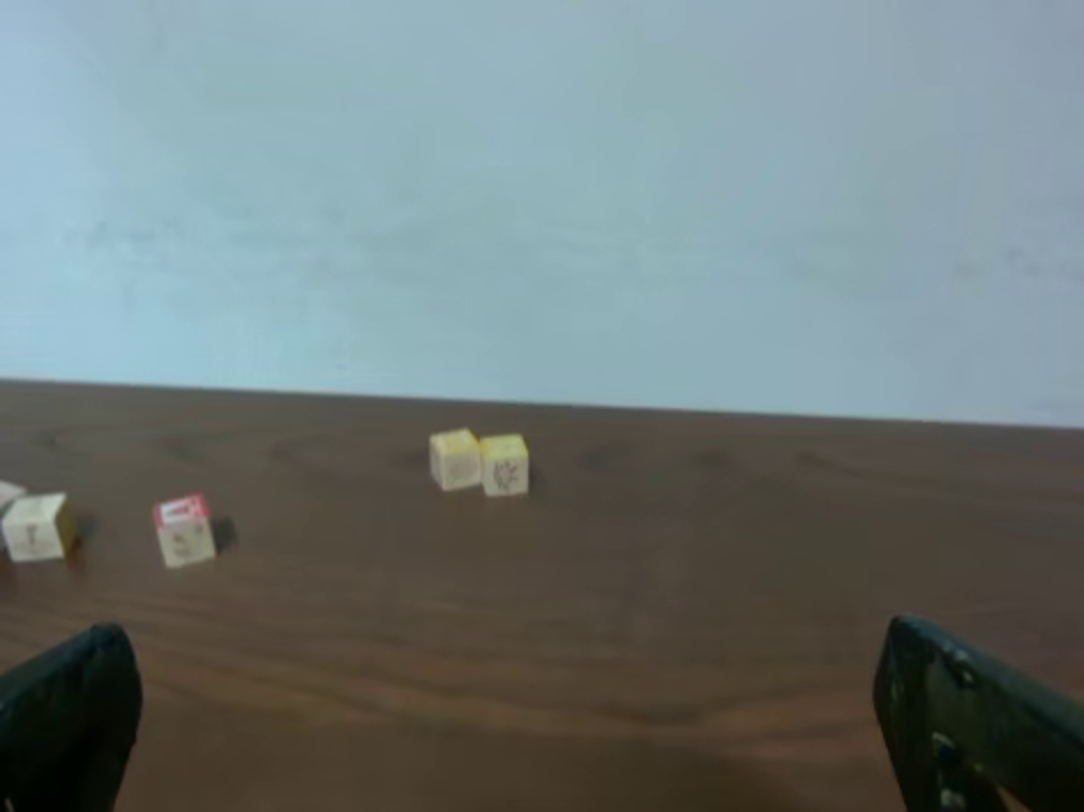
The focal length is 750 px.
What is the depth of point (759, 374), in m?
0.601
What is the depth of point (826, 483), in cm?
52.8
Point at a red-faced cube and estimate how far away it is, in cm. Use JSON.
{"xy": [183, 517], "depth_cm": 44.2}
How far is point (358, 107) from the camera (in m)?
0.548
